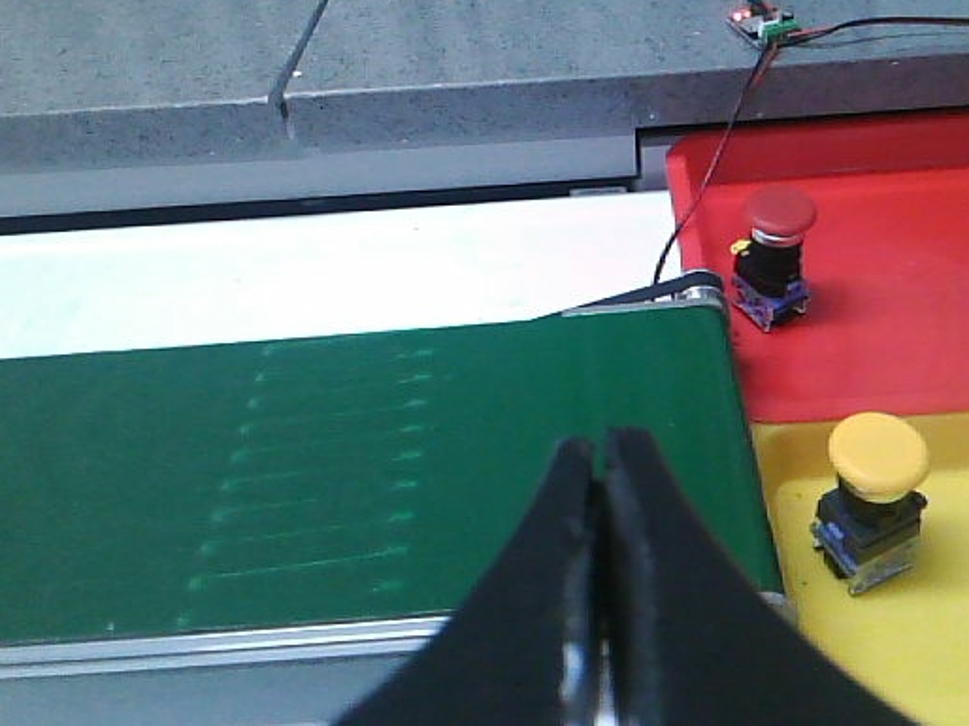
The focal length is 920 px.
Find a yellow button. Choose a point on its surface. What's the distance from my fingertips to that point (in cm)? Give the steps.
Where the fingertips would meet: pixel (610, 505), depth ≈ 11.7 cm
Yellow button: pixel (877, 453), depth ≈ 35.6 cm
Forward = object depth - fingertip depth = 35.6 - 11.7 = 23.9 cm
Right of the fingertips ≈ 10.4 cm
Down from the fingertips ≈ 4.5 cm
Straight-line distance = √(forward² + right² + down²) = √(23.9² + 10.4² + 4.5²) = 26.5 cm
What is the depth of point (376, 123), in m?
0.585
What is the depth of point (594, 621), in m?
0.086
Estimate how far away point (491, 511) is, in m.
0.359
